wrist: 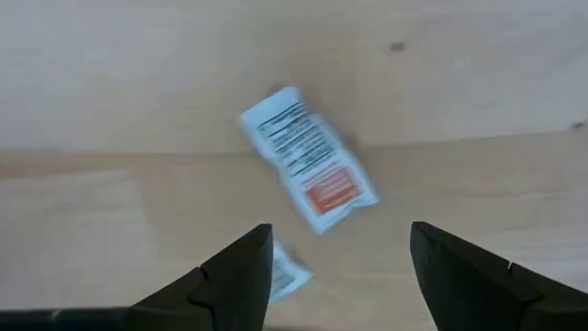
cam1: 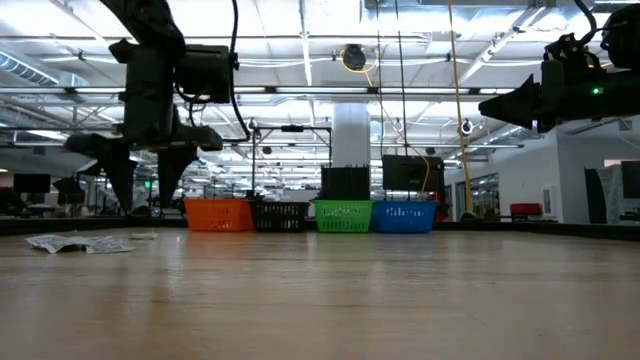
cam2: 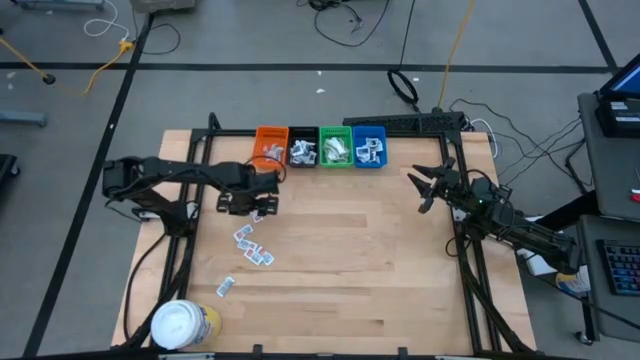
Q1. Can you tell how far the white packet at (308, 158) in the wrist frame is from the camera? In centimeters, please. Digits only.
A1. 13.2

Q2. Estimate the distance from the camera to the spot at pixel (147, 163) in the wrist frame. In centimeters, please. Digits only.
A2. 13.5

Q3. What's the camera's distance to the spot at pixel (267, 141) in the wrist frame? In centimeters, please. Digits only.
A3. 13.0

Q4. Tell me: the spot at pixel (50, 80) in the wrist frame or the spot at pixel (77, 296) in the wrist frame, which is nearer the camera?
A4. spot at pixel (50, 80) in the wrist frame

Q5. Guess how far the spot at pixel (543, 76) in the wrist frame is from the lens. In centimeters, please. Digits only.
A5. 12.2

